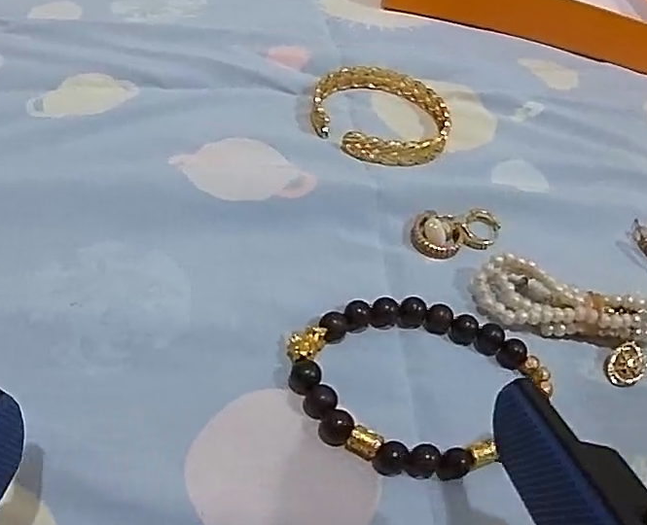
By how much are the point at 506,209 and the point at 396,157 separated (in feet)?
0.15

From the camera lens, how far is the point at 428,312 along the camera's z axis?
0.17m

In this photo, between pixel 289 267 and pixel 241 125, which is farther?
pixel 241 125

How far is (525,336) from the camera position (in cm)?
17.3

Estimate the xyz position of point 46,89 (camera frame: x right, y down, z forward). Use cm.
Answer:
(-11.4, -7.1, 22.1)

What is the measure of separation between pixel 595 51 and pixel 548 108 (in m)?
0.09

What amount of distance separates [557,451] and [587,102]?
9.00 inches

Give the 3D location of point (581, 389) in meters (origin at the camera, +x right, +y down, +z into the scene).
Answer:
(0.076, 0.038, 0.162)

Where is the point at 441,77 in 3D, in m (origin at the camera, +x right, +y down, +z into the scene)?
(0.056, -0.085, 0.266)

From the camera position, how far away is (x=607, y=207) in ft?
0.72

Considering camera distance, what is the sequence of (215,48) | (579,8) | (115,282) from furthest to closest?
(579,8) → (215,48) → (115,282)

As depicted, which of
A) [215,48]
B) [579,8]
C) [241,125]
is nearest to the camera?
[241,125]

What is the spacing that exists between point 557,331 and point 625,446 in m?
0.04

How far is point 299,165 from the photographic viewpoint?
20.9cm

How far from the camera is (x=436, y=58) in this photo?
0.28 meters

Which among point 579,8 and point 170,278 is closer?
point 170,278

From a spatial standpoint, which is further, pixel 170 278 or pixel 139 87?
pixel 139 87

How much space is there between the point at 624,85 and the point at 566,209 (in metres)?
0.14

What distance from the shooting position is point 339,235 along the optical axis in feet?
0.62

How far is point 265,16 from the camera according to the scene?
28.7cm

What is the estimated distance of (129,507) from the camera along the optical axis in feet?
0.40

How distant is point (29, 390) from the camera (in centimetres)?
13.7

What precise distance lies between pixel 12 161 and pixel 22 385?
0.09 meters
